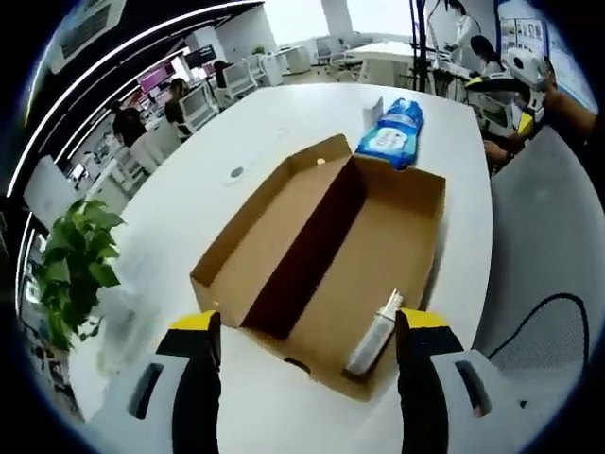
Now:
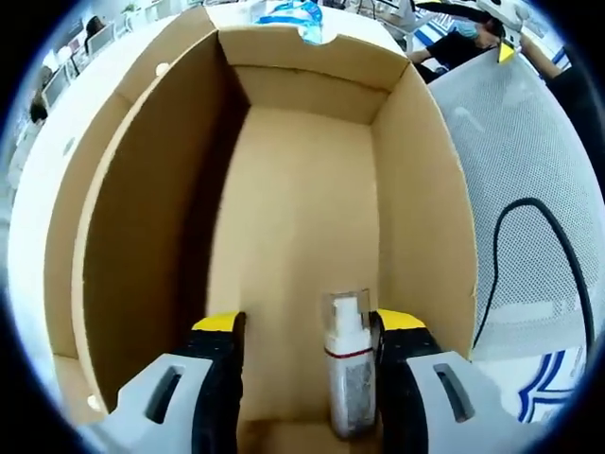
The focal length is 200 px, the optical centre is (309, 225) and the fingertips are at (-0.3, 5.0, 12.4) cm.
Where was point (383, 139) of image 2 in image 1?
[432, 229]
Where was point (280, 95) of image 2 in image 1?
[384, 190]
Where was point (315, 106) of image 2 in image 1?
[401, 201]
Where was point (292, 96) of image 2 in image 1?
[390, 193]
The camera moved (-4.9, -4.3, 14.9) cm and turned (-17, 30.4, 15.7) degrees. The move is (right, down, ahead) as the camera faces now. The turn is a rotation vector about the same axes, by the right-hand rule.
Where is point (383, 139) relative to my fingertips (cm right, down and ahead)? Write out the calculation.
Match in image 1: (432, 229)
Lens distortion: too large to triangulate
Depth ≈ 15.8 cm
Right of the camera ≈ 6.6 cm
Down from the camera ≈ -7.6 cm
Offset = (right, down, depth) - fingertips = (6.6, -7.6, 15.8) - (-0.3, 5.0, 12.4) = (6.9, -12.6, 3.4) cm
Is that point where the fingertips would close? no
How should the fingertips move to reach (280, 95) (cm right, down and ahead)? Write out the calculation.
Match in image 1: (384, 190)
Lens distortion: too large to triangulate
Depth ≈ 15.3 cm
Right of the camera ≈ -2.7 cm
Down from the camera ≈ -11.9 cm
Offset = (right, down, depth) - fingertips = (-2.7, -11.9, 15.3) - (-0.3, 5.0, 12.4) = (-2.4, -16.9, 2.9) cm
Is that point where the fingertips would close? no
